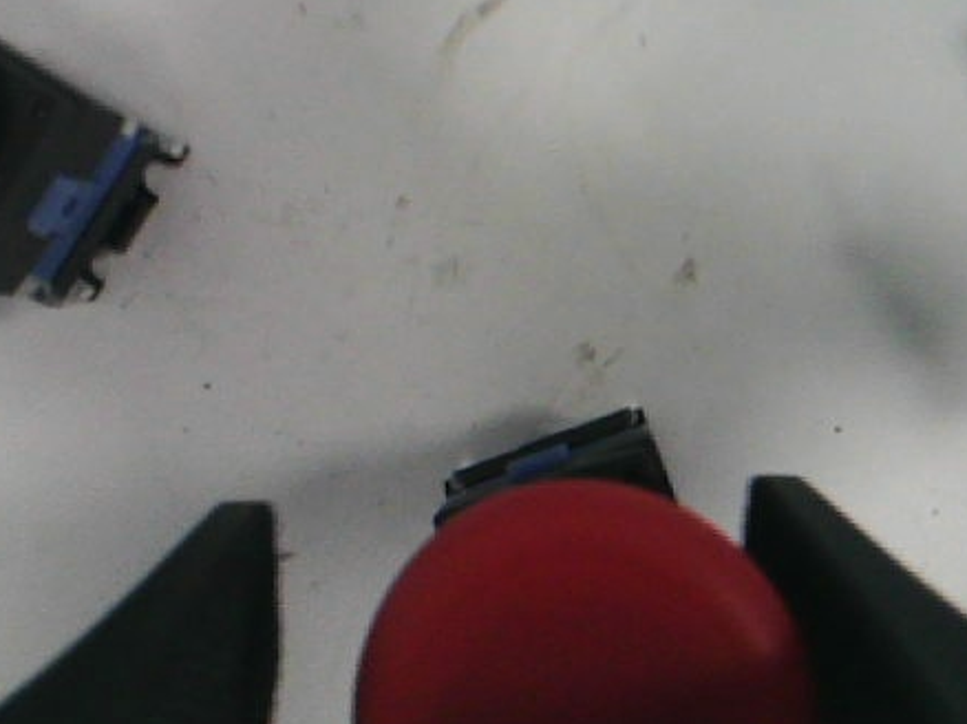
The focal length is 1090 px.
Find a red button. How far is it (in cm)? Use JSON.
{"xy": [577, 634], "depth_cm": 9.1}
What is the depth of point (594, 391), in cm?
17.4
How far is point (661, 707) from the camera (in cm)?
9.1
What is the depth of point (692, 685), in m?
0.091
